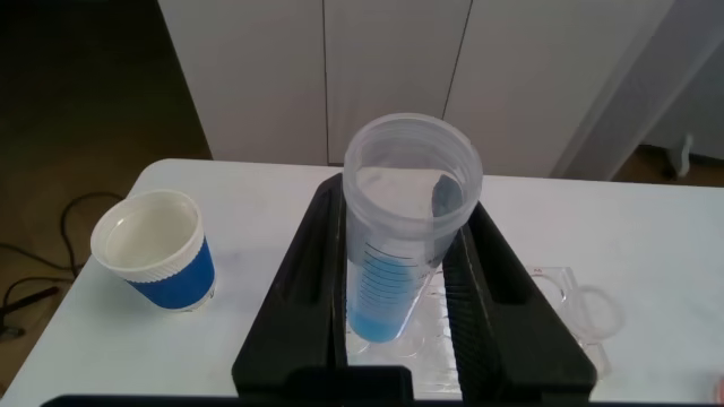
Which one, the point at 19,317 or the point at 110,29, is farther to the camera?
the point at 110,29

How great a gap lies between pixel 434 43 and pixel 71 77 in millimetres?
1906

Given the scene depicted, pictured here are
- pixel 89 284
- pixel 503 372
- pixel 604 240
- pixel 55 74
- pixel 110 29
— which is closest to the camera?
pixel 503 372

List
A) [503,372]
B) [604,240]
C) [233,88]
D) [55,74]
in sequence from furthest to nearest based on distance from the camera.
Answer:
[55,74]
[233,88]
[604,240]
[503,372]

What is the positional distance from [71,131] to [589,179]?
2.112 metres

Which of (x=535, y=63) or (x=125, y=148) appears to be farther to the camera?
(x=125, y=148)

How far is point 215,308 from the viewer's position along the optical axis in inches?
12.99

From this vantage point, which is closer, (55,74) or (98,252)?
(98,252)

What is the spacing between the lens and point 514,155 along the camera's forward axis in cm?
111.9

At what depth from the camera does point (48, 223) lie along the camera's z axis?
129.8 centimetres

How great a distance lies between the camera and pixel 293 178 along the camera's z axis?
1.431ft

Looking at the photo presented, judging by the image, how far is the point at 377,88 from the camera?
1160mm

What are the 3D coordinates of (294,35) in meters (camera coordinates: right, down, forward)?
(-0.168, -0.462, 1.010)

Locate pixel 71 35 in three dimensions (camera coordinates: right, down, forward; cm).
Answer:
(-167.5, -98.5, 213.9)

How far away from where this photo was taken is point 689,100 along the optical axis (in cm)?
133.9

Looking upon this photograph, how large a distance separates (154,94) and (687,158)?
2.365 metres

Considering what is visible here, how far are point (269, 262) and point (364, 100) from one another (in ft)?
3.045

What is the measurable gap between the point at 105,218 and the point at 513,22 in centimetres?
97.8

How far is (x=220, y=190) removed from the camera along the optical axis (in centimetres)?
42.0

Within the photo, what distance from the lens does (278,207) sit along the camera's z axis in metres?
0.407

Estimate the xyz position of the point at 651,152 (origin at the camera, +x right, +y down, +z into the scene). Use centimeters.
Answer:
(126.7, -21.5, 155.1)

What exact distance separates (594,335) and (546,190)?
0.566 ft

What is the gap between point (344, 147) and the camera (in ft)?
4.403
